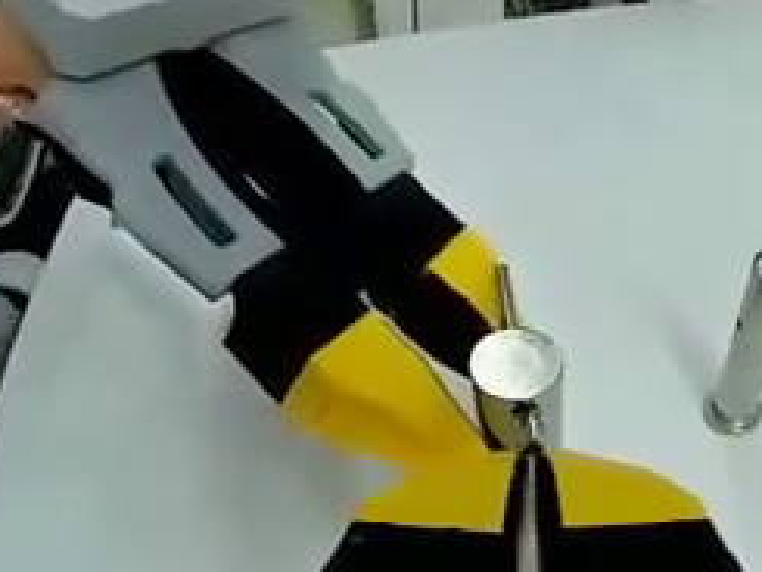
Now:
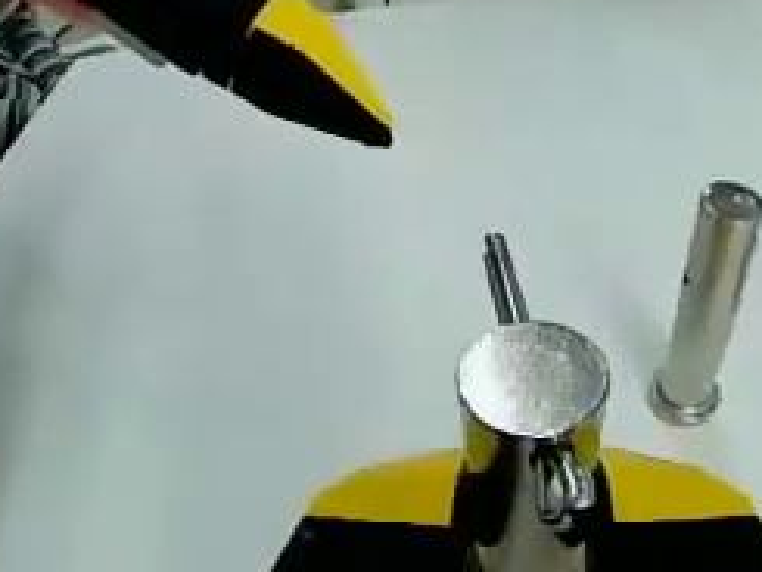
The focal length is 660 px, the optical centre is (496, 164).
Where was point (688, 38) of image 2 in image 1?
[710, 59]
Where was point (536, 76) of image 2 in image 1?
[581, 106]
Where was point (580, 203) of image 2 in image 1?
[634, 237]
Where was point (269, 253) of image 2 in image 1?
hidden
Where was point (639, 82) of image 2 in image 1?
[676, 110]
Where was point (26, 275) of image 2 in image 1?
[128, 322]
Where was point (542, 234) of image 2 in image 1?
[605, 268]
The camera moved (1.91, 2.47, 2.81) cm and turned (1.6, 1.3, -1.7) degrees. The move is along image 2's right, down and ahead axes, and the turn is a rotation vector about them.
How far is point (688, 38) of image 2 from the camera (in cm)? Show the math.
In image 1: (710, 59)
Lens distortion: too large to triangulate
Estimated depth ≈ 38.2 cm
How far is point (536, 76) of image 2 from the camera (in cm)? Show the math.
In image 1: (581, 106)
Lens distortion: small
Without the rotation = (581, 106) rotated by (-1.6, -1.3, 1.7) degrees = (567, 127)
Parallax in y = 127 - 76 = 51 px
Pixels from centre = 127 - 164 = -37 px
Depth = (focal length × move down - pixels from centre × move ahead) / parallax = (660 × 2.47 - (-37) × 2.81) / 51 = (1630.2 - (-103.97)) / 51 = 1734.17 / 51 = 34.0 cm
